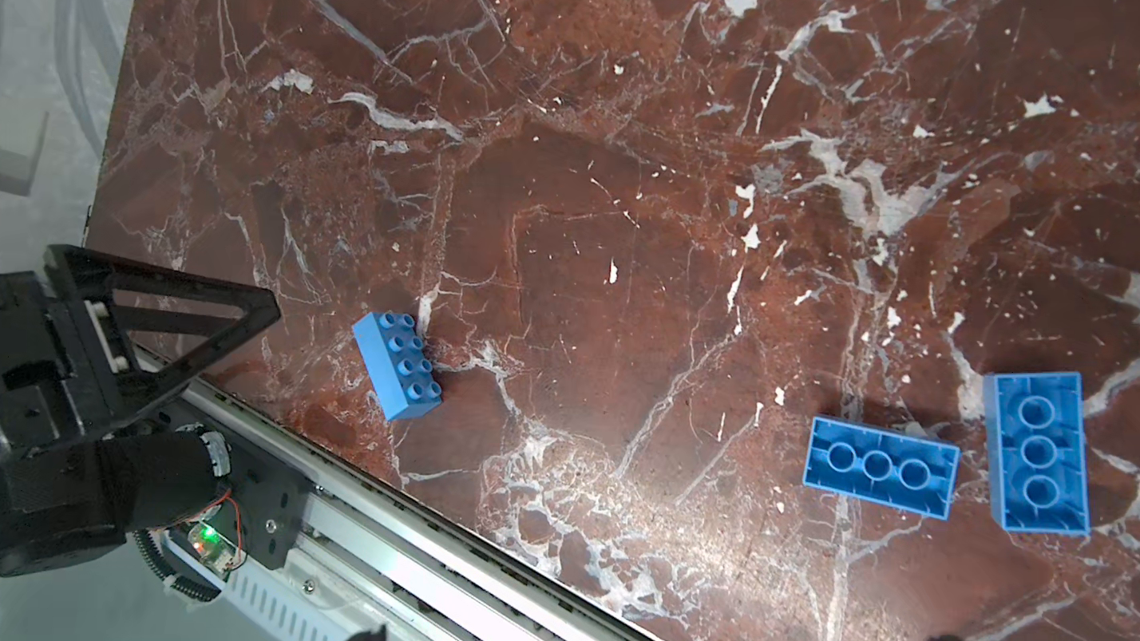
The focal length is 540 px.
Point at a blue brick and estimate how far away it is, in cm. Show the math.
Pixel: (391, 345)
Opposite edges: (378, 314), (418, 416)
Span in the image = √((418 - 378)² + (416 - 314)²) = 110 px
Physical span ≈ 6.6 cm
Depth = focal length · physical span / span in the image = 540 · 6.6 / 110 = 32.4 cm
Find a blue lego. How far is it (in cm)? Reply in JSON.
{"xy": [1035, 435], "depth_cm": 23.4}
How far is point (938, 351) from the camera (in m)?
0.265
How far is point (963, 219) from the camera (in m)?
0.262
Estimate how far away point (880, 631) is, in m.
0.273
